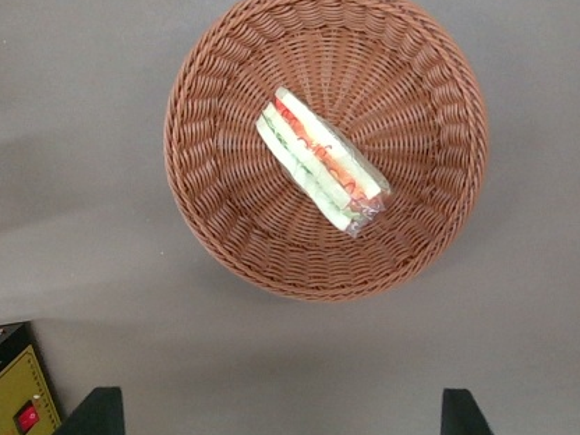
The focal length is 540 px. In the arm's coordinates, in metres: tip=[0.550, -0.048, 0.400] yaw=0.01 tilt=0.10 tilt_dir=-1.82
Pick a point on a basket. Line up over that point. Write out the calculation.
Basket: pixel (214, 202)
Where the gripper would land: (319, 195)
Error right in the picture ≈ -0.105 m
Error up in the picture ≈ -0.024 m
Picture right, in the arm's axes = (cos(yaw), sin(yaw)) = (cos(0.01), sin(0.01)) = (1.000, 0.010)
Picture up, in the arm's axes = (-sin(yaw), cos(yaw)) = (-0.010, 1.000)
Move = error right × picture right + error up × picture up = -0.105 × (1.000, 0.010) + (-0.024) × (-0.010, 1.000) = (-0.105, -0.025) m
New position = tip + move = (0.550, -0.048) + (-0.105, -0.025) = (0.445, -0.073) m
Distance to move = √((-0.105)² + (-0.025)²) = 0.108 m
Lined up to begin with (within 0.02 m)? 0.108 ≥ 0.02, so no
